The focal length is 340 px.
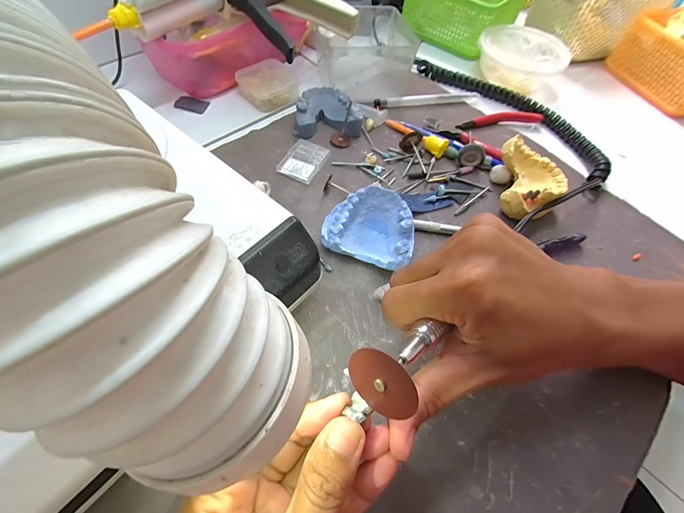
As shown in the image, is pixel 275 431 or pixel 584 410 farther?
pixel 584 410

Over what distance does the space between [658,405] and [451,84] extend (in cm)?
37.3

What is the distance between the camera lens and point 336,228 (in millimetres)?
257

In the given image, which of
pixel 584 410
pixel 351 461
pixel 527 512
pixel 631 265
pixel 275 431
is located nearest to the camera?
pixel 275 431

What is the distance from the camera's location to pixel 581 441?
0.691 ft

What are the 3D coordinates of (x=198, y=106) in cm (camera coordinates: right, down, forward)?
(-15.2, -15.8, 35.7)

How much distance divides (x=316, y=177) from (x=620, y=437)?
292mm

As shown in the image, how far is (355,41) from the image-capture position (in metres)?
0.464

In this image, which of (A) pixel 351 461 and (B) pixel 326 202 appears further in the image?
(B) pixel 326 202

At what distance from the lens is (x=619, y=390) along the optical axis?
0.228 m

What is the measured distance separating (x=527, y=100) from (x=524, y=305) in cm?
33.6

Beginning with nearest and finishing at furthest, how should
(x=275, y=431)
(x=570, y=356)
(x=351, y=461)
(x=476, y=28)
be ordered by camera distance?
(x=275, y=431)
(x=351, y=461)
(x=570, y=356)
(x=476, y=28)

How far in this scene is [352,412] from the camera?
0.479 ft

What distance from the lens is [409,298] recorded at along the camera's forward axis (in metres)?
0.168

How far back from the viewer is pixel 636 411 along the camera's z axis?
0.224 meters

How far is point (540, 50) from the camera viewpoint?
0.400 meters

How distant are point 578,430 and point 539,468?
0.038 meters

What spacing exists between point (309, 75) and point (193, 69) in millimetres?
132

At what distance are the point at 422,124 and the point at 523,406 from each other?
0.282 meters

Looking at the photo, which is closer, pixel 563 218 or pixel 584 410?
pixel 584 410

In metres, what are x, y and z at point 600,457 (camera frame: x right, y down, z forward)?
(0.158, 0.123, 0.207)

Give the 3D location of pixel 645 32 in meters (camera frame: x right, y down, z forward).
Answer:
(0.368, -0.272, 0.410)

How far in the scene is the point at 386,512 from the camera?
0.606ft
